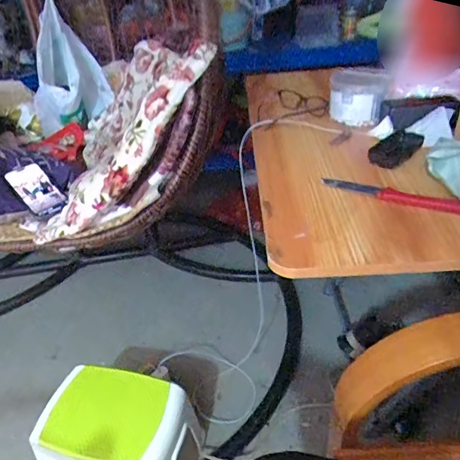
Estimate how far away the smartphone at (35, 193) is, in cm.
88.8
